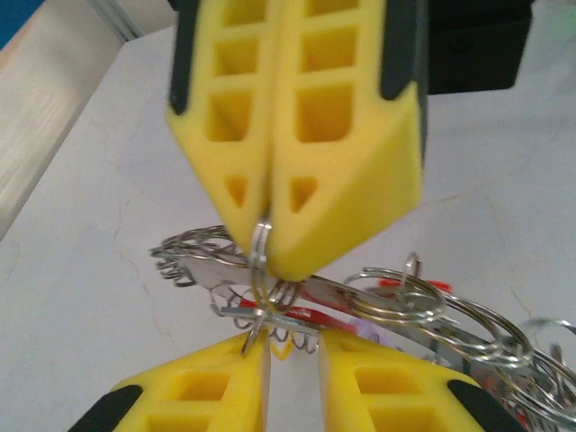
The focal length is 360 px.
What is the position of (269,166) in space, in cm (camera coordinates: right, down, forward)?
(-0.3, -0.9, 6.5)

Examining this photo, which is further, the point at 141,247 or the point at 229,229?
the point at 141,247

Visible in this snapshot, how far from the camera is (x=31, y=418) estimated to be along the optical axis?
1.041ft

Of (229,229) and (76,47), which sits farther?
(76,47)

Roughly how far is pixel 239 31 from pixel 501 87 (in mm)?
85

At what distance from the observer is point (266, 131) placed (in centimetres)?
6.5

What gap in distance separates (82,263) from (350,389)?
422mm

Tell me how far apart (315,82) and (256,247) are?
31mm

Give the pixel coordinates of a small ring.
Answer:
(261,256)

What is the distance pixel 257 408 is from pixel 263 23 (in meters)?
0.076

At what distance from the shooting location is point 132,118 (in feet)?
1.754

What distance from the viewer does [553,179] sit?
0.247 meters

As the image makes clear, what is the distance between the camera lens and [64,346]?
0.347 m

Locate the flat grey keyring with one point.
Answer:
(356, 299)

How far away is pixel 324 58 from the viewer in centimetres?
6.7

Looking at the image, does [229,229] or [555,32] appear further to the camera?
[555,32]

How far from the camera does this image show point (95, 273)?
385 mm

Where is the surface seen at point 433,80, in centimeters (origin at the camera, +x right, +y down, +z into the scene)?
(4.6, -4.3, 11.1)

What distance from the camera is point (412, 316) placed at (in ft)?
0.331
